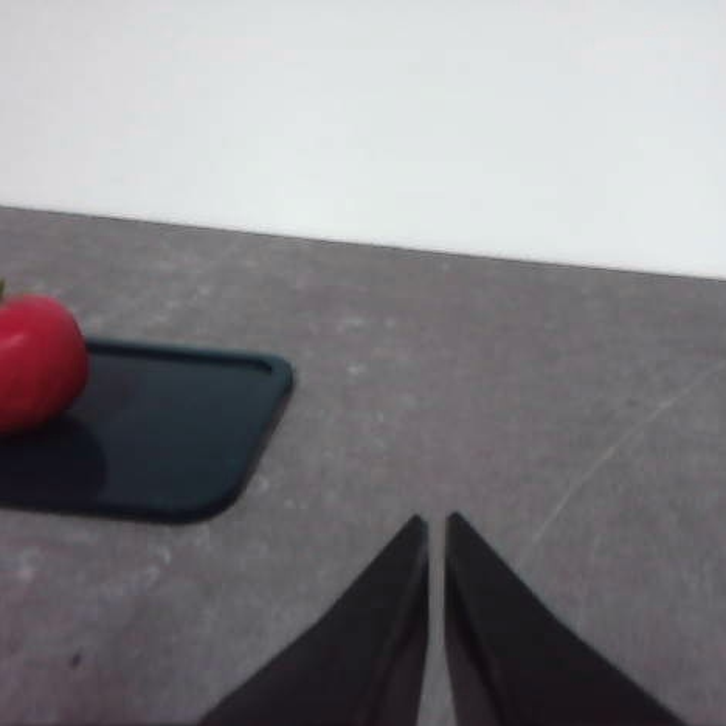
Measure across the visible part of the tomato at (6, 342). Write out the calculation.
Physical span ≈ 7.3 cm
Edge pixels: (6, 292), (6, 433)
Apparent span = 433 - 292 = 141 px
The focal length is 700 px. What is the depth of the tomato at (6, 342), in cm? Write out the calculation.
Distance from the camera = focal length * physical span / apparent span = 700 * 7.3 / 141 = 36.2 cm
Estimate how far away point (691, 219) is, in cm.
69.4
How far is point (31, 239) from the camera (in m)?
0.633
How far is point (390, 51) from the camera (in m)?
0.642
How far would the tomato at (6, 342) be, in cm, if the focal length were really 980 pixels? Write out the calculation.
Distance from the camera = focal length * physical span / apparent span = 980 * 7.3 / 141 = 50.7 cm
